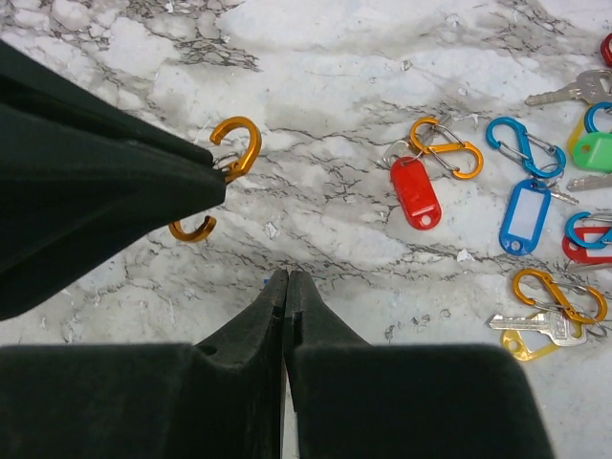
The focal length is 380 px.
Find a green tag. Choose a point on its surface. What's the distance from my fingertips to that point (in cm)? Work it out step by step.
Where the fingertips would meet: pixel (290, 277), depth ~ 14.9 cm
Green tag: pixel (594, 148), depth ~ 22.2 cm
Forward = object depth - fingertip depth = 22.2 - 14.9 = 7.3 cm
Right of the fingertips ~ 17.8 cm
Down from the fingertips ~ -6.8 cm
Straight-line distance = sqrt(forward**2 + right**2 + down**2) = sqrt(7.3**2 + 17.8**2 + (-6.8)**2) = 20.4 cm
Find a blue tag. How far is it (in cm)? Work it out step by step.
Position in the image: (530, 198)
Opposite edges: (513, 255), (536, 180)
Apparent span = sqrt((536 - 513)**2 + (255 - 180)**2) = 78 px
True span ~ 4.9 cm
Distance from the camera = focal length * true span / apparent span = 380 * 4.9 / 78 = 23.9 cm
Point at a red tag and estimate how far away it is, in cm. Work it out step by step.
Position in the image: (417, 198)
Opposite edges: (401, 157), (429, 227)
Apparent span = sqrt((429 - 401)**2 + (227 - 157)**2) = 75 px
True span ~ 4.8 cm
Distance from the camera = focal length * true span / apparent span = 380 * 4.8 / 75 = 24.3 cm
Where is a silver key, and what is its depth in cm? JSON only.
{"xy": [587, 88], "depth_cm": 23.5}
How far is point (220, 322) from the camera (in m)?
0.245
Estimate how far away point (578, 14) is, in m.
0.246
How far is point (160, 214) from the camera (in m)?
0.124
